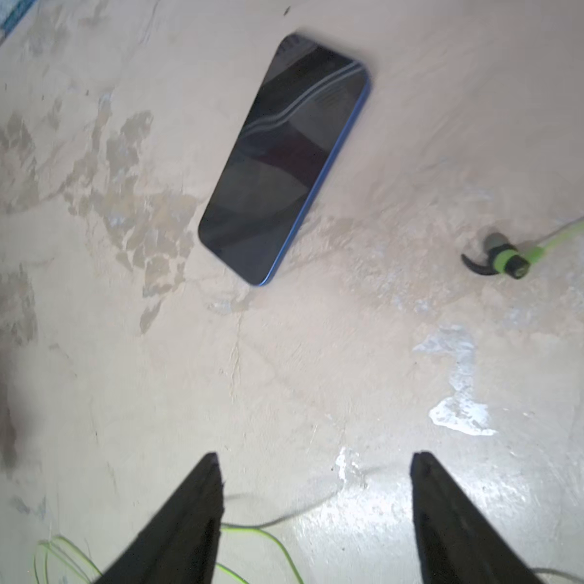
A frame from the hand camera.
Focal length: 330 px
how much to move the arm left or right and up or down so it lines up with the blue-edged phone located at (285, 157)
left: 2.3 cm, up: 6.3 cm
